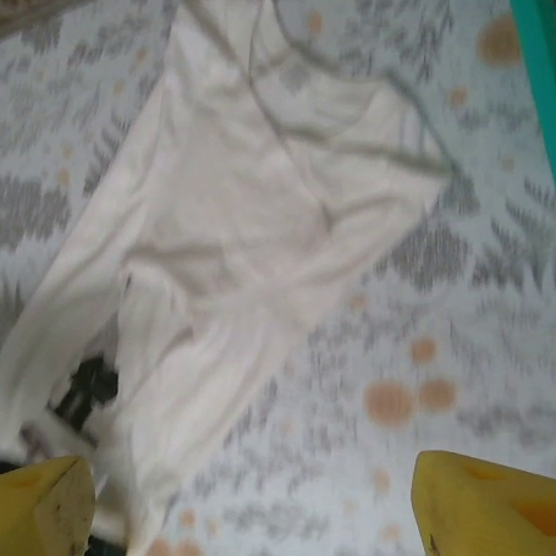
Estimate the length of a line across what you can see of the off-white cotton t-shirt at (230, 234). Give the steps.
True size ≈ 46.1 cm
Endpoints: (94, 468), (327, 70)
Size in the image = √((327 − 94)² + (468 − 70)²) = 461 px
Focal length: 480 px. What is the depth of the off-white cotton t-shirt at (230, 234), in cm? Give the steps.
Depth = focal length × true size ÷ size in the image = 480 × 46.1 ÷ 461 = 48.0 cm
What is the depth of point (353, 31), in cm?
40.6
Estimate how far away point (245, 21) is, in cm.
43.8
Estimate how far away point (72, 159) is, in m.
0.514
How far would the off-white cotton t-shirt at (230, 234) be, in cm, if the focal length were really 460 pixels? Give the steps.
Depth = focal length × true size ÷ size in the image = 460 × 46.1 ÷ 461 = 46.0 cm
